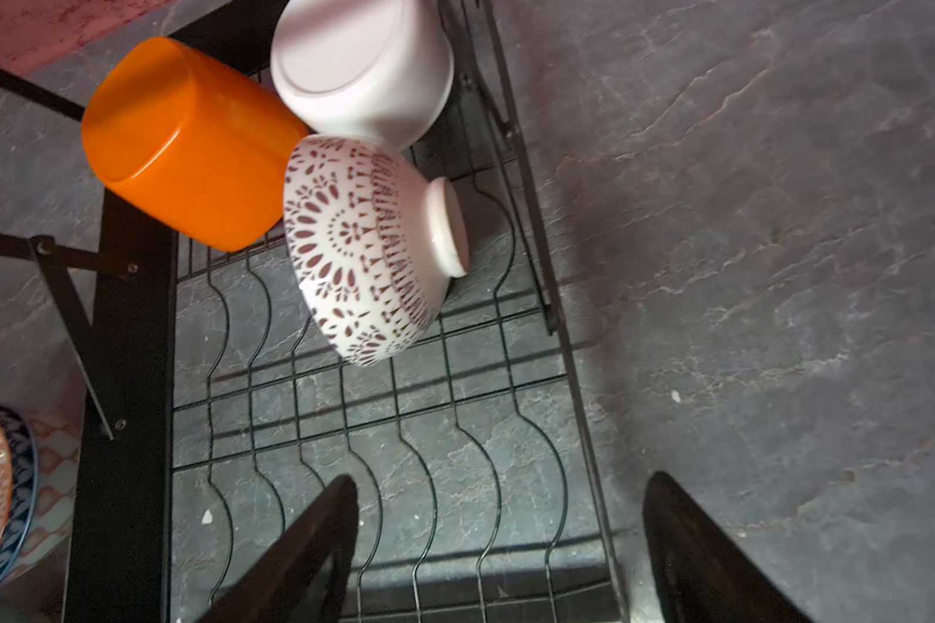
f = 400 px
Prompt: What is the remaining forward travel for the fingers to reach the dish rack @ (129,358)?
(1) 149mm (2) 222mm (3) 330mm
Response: 1

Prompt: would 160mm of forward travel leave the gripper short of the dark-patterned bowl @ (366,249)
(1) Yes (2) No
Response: 2

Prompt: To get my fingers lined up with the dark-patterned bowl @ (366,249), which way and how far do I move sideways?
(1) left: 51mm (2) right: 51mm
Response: 1

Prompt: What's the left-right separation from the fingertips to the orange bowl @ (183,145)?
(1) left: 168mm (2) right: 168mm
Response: 1

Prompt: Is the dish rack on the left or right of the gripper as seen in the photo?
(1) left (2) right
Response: 1

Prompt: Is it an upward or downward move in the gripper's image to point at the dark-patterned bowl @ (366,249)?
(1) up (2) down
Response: 1

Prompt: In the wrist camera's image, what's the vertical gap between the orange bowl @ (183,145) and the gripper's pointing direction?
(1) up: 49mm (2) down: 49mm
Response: 1

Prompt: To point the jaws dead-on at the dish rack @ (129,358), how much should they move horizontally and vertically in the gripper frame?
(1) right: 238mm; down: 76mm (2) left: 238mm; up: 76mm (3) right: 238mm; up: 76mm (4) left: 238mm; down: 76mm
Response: 4

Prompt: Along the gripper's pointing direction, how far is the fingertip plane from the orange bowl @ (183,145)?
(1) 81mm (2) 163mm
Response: 2

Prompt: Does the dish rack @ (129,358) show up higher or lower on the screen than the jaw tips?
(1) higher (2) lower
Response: 1

